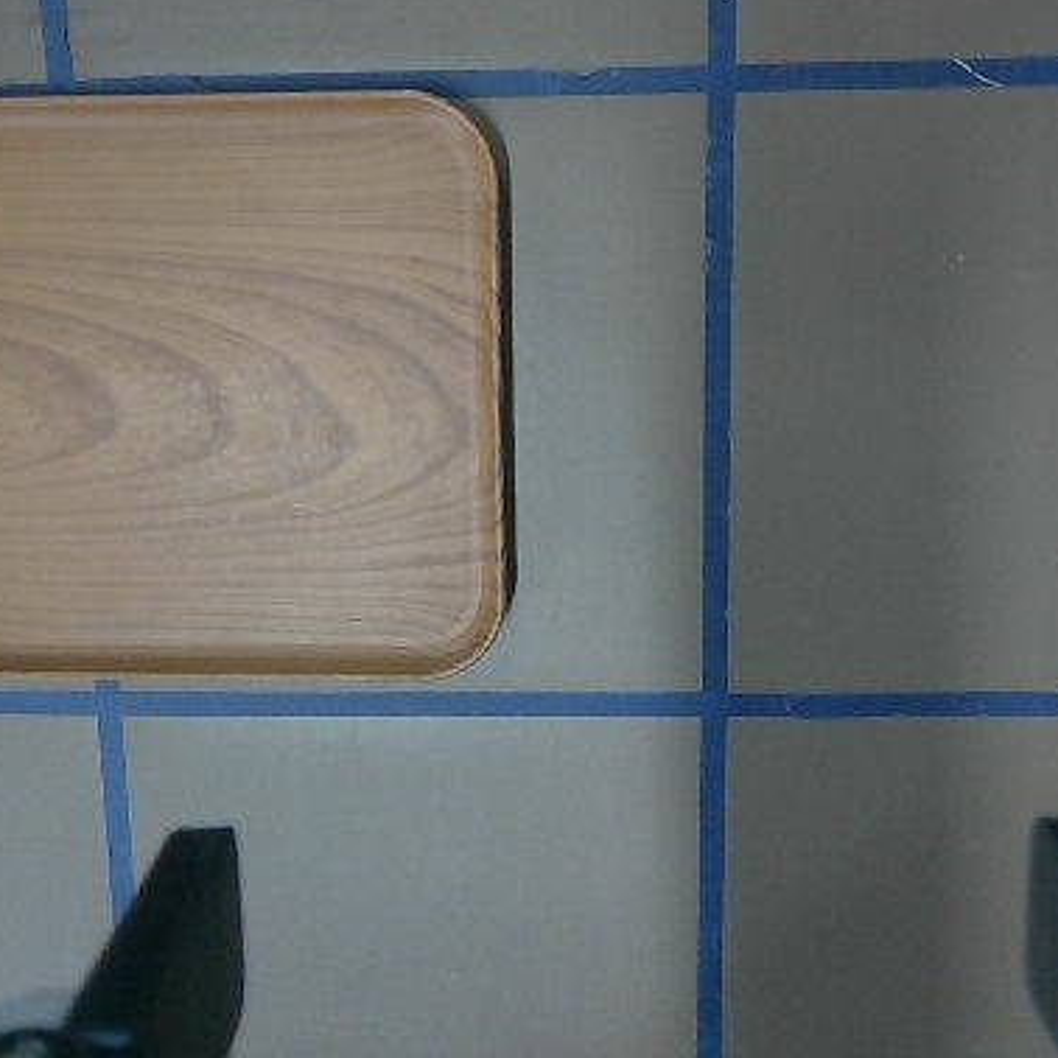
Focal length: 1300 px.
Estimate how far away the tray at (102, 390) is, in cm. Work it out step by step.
True size ~ 22.6 cm
Edges: (88, 99), (94, 673)
Size in pixels = sqrt((94 - 88)**2 + (673 - 99)**2) = 574 px
Distance from the camera = focal length * true size / size in pixels = 1300 * 22.6 / 574 = 51.2 cm
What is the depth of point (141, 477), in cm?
50.7
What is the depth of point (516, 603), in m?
0.510
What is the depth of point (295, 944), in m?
0.541
